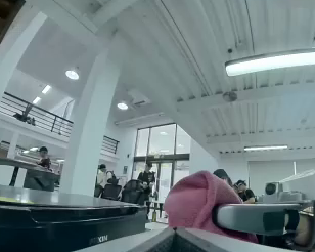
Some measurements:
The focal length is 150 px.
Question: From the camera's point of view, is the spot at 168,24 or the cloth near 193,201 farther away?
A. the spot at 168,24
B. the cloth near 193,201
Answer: A. the spot at 168,24

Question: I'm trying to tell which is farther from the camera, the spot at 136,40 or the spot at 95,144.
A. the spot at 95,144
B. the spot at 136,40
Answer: B. the spot at 136,40

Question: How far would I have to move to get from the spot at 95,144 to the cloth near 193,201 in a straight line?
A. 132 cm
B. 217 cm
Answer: A. 132 cm

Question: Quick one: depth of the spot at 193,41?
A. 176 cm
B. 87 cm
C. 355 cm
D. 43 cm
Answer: A. 176 cm

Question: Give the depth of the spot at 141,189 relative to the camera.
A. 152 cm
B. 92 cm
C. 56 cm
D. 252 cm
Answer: D. 252 cm

